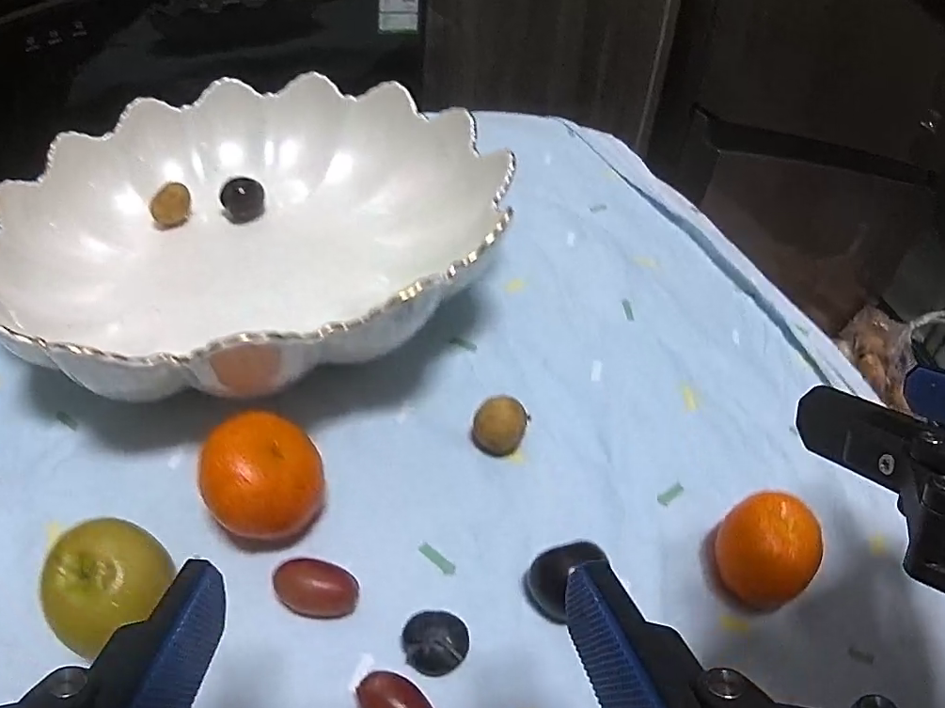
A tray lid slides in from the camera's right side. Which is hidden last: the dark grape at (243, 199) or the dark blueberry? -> The dark grape
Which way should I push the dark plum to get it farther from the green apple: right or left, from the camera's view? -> Right
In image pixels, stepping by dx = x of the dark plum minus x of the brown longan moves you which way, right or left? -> Right
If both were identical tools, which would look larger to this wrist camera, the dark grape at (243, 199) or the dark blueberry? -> The dark blueberry
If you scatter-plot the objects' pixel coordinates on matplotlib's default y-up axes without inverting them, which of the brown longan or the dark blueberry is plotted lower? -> The brown longan
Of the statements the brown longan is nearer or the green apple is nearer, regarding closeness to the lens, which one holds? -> The green apple is nearer
